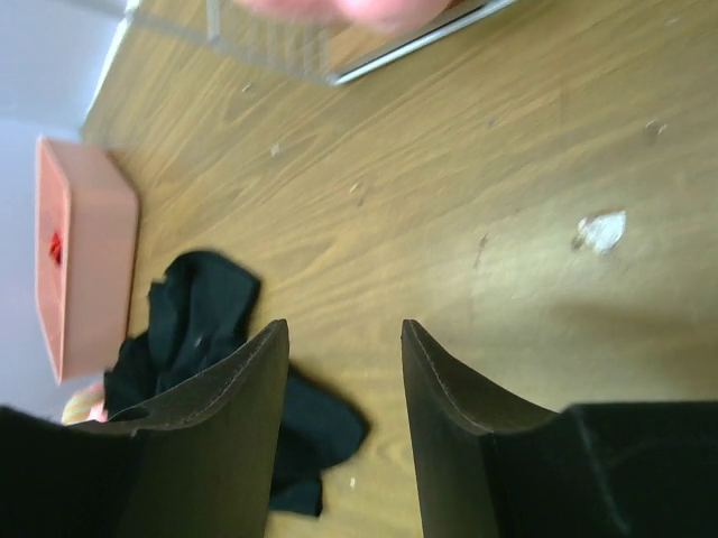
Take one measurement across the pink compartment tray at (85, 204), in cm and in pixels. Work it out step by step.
Physical span ≈ 33.4 cm
Edges: (87, 146), (87, 373)
Span in the image = 373 − 146 = 227 px
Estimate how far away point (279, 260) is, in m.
0.337
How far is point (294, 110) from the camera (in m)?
0.314
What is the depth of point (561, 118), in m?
0.179
